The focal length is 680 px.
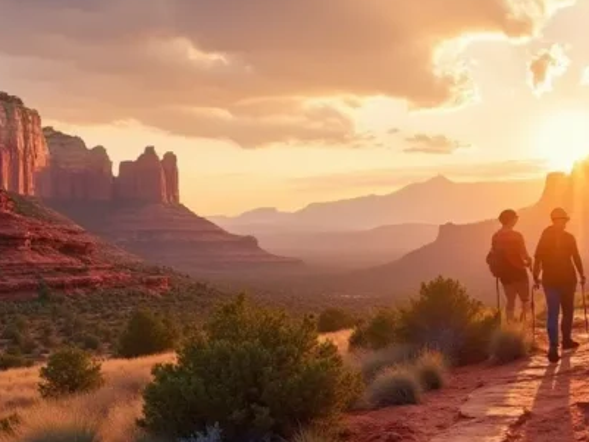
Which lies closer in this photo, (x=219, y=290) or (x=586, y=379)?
(x=586, y=379)

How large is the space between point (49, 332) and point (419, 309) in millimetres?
27816

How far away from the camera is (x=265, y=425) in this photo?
7.11 m

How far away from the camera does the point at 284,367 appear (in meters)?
7.53

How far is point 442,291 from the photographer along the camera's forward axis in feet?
42.2

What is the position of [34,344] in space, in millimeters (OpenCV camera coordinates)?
(-12812, 6093, 32242)

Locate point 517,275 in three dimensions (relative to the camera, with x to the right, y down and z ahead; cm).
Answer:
(418, 105, 1317)

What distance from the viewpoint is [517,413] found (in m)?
7.59

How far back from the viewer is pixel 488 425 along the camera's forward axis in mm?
7202

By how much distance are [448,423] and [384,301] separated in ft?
215

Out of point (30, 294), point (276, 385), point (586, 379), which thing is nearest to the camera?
point (276, 385)

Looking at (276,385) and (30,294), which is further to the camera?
(30,294)

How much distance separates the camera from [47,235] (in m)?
59.5

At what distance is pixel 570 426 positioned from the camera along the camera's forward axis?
6966 millimetres

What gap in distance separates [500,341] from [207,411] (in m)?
6.33

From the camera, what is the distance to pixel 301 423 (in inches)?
289

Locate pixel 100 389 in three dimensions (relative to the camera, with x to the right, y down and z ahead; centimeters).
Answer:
(-398, 346, 1348)

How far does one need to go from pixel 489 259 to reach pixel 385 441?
772cm

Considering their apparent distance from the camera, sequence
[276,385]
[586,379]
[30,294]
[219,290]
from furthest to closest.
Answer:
1. [219,290]
2. [30,294]
3. [586,379]
4. [276,385]

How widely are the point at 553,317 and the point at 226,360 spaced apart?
5.87 m

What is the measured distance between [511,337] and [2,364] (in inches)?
820

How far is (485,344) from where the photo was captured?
12214 millimetres
